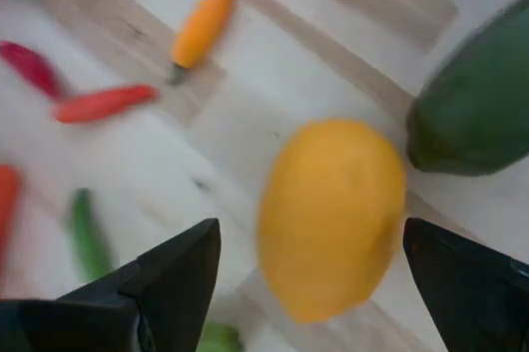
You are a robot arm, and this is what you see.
<question>If the arm must approach the green cucumber located at x=509, y=91 from the side without crossing over the yellow lemon located at x=331, y=217 in the image, should it come from the right or left?</question>
<answer>right</answer>
<question>Suppose a light puff of air blows the green cucumber located at x=509, y=91 slightly toward the camera's right. Do the green cucumber located at x=509, y=91 and the yellow lemon located at x=331, y=217 end up closer together or further apart?</question>
<answer>further apart</answer>
